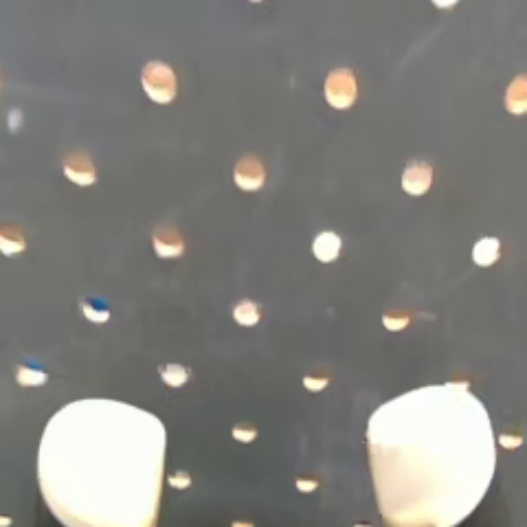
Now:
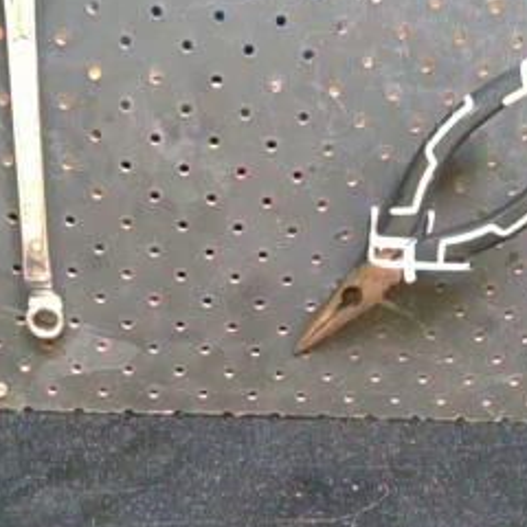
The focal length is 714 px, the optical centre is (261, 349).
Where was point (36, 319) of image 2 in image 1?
out of view
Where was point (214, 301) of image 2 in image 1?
out of view
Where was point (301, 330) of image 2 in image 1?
out of view
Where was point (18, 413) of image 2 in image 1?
out of view
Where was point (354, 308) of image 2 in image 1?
out of view
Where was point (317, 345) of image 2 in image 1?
out of view
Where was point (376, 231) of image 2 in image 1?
out of view
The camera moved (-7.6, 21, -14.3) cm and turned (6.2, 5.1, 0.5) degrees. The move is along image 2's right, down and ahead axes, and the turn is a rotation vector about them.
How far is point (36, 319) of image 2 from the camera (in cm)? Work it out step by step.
Same point in image 1: out of view, so can't triangulate
Estimated depth: about 34.7 cm
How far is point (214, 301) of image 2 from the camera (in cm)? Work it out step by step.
Same point in image 1: out of view, so can't triangulate
Estimated depth: about 35.1 cm
